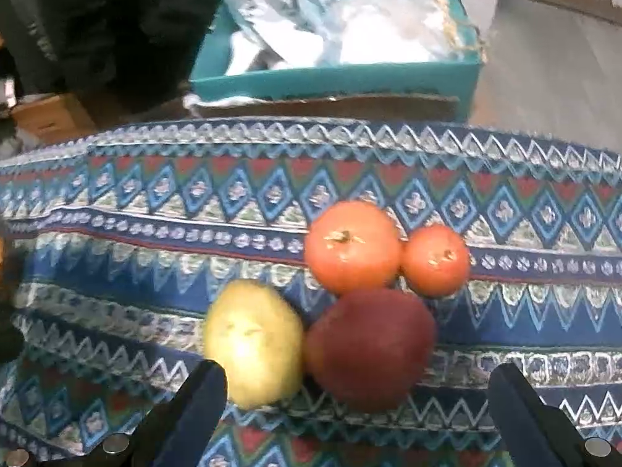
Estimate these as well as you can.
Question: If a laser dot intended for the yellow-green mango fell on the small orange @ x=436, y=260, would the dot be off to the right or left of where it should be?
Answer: Right.

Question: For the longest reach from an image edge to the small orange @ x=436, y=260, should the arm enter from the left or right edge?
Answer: Left.

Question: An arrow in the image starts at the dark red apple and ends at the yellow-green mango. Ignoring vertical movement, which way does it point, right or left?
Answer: Left.

